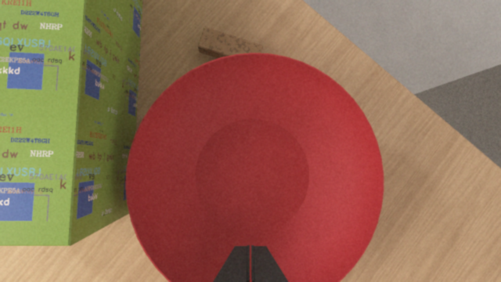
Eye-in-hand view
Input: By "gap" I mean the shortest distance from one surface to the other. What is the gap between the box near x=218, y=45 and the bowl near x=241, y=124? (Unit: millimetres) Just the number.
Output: 21
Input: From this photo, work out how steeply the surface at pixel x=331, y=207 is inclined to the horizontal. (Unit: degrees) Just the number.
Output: 37
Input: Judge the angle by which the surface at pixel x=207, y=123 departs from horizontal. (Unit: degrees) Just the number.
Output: 30
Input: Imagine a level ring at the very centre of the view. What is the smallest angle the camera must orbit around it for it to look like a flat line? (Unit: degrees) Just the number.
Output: 84
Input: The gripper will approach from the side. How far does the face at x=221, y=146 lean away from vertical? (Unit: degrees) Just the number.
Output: 90
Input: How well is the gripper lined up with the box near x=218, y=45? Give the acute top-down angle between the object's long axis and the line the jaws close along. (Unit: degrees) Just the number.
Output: 17
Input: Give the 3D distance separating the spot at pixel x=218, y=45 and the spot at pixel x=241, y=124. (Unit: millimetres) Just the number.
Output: 68
